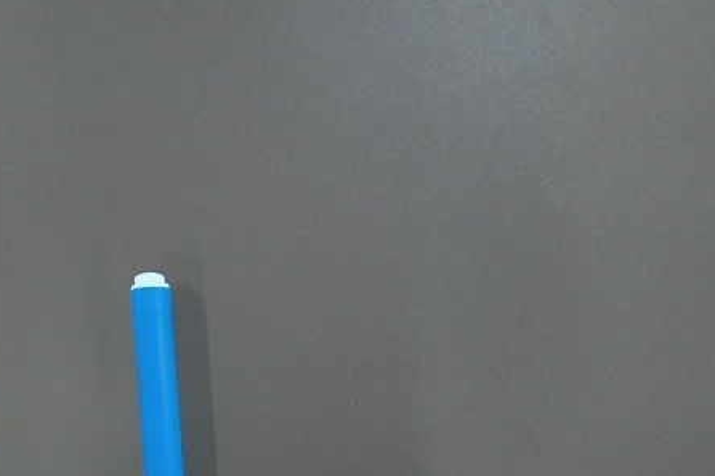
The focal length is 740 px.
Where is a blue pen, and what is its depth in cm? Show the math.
Position in the image: (149, 294)
Edges: (144, 456), (182, 454)
Size in the image = √((182 − 144)² + (456 − 454)²) = 38 px
Actual size ≈ 1.4 cm
Distance from the camera = focal length × actual size / size in the image = 740 × 1.4 / 38 = 27.3 cm
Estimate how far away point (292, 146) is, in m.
0.291
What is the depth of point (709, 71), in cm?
26.8
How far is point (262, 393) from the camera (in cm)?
28.3
